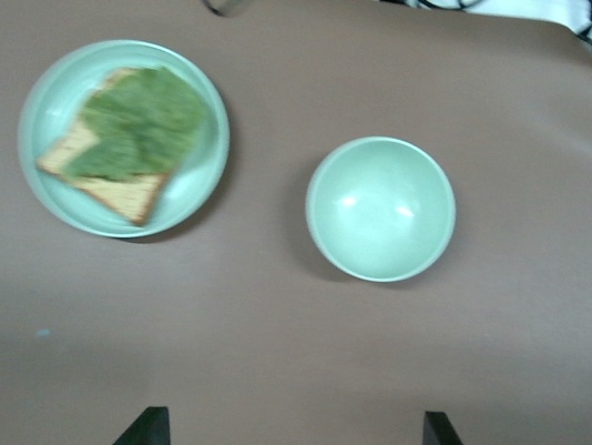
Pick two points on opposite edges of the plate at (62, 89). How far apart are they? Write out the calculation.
Actual size ≈ 19.9 cm
Edge pixels: (123, 40), (123, 236)
Apparent size = 236 - 40 = 196 px
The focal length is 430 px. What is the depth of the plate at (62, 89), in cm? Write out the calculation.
Depth = focal length × actual size / apparent size = 430 × 19.9 / 196 = 43.7 cm
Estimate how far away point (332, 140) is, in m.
0.451
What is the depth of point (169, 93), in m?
0.422
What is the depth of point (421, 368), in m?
0.439
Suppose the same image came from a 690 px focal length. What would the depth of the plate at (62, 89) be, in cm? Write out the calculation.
Depth = focal length × actual size / apparent size = 690 × 19.9 / 196 = 70.1 cm
